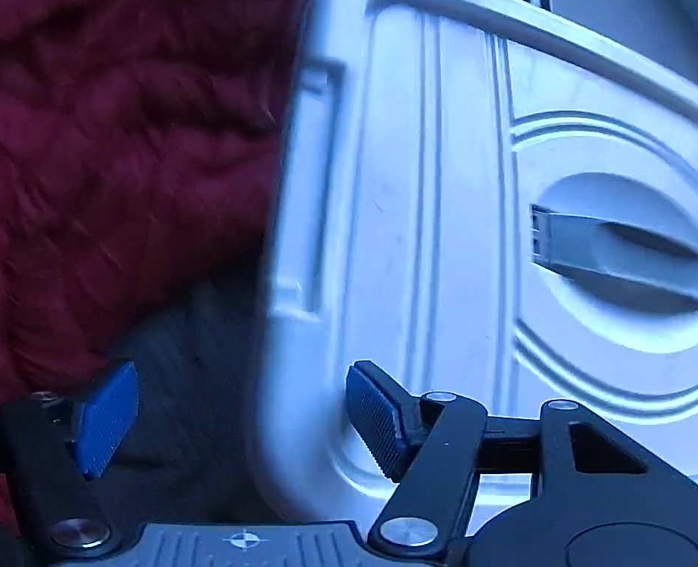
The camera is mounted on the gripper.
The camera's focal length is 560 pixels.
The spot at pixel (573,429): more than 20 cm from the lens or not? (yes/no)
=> No.
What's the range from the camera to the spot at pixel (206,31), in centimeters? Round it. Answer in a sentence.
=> The spot at pixel (206,31) lies at roughly 40 cm from the camera.
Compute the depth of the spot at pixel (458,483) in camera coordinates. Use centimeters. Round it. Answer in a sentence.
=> Looking through the camera, the spot at pixel (458,483) is about 8 cm away.
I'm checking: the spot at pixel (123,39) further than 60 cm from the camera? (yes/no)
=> No.
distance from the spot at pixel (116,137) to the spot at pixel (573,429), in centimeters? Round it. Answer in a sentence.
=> The estimated distance from the spot at pixel (573,429) to the spot at pixel (116,137) is 34 cm.
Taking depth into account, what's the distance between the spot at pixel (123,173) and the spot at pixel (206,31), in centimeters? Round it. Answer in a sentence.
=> The direct distance between the spot at pixel (123,173) and the spot at pixel (206,31) works out to 14 cm.
